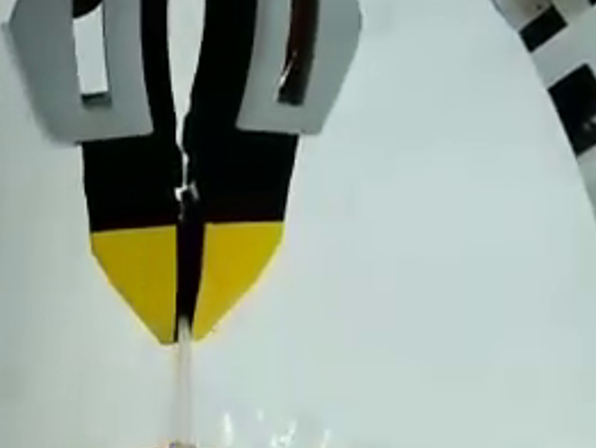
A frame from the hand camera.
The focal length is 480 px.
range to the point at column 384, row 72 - 20.8 in
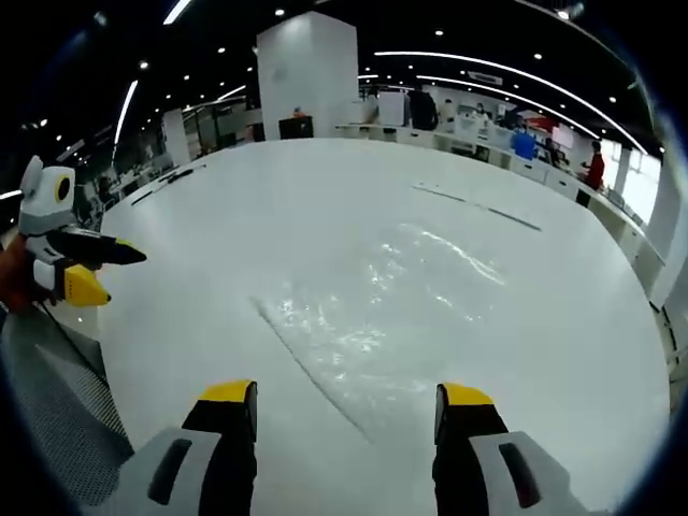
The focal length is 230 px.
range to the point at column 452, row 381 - 5.5 in
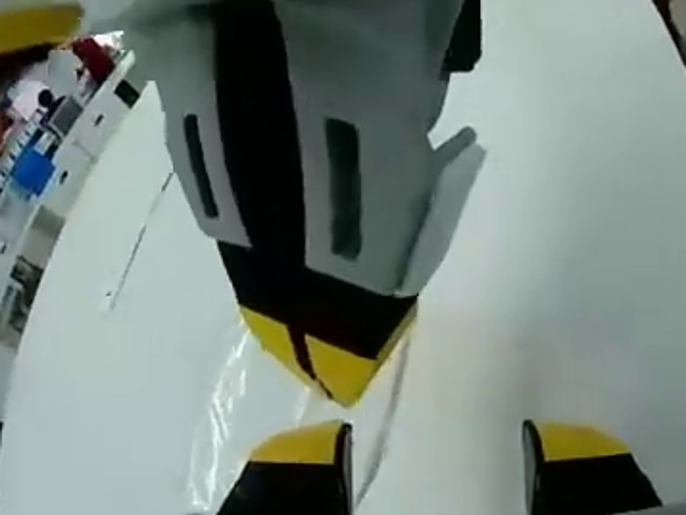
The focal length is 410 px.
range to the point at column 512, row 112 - 9.8 in
